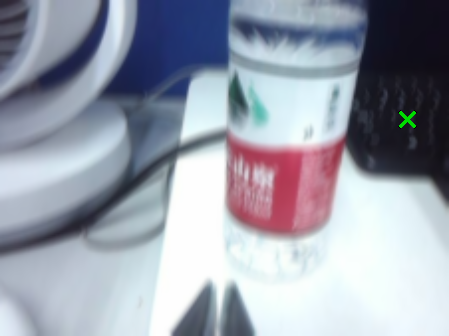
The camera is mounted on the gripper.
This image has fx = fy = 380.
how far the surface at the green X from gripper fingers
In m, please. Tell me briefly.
0.314 m.
